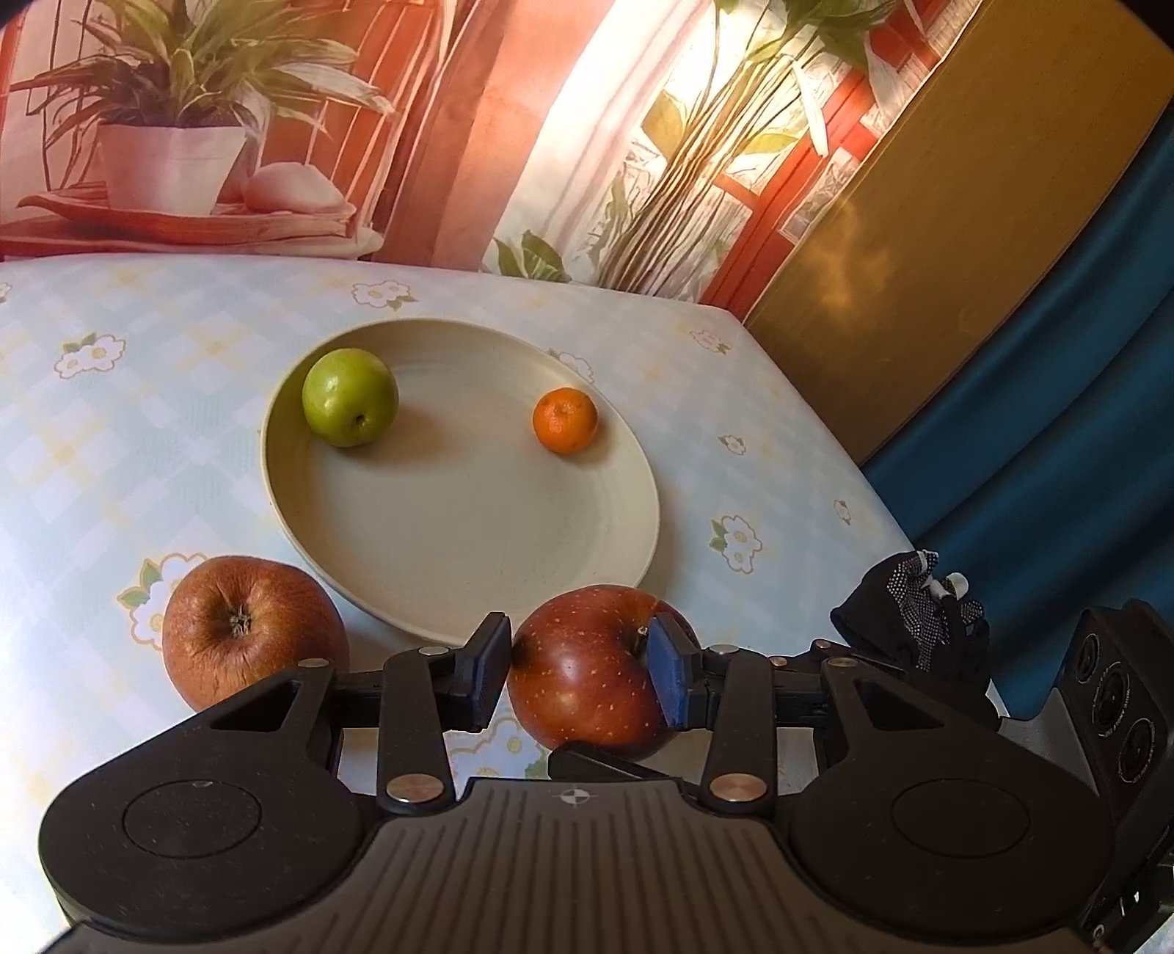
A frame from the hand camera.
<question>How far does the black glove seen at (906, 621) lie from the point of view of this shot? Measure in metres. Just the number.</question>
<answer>0.33</answer>
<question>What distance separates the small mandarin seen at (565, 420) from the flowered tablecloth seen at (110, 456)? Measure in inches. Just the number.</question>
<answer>9</answer>
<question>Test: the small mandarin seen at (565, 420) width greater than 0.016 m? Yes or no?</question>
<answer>Yes</answer>
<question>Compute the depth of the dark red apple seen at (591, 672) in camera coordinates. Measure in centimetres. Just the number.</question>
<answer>14</answer>
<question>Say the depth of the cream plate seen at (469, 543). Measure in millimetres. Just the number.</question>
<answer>248</answer>
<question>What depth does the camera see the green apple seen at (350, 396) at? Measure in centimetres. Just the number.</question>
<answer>22</answer>
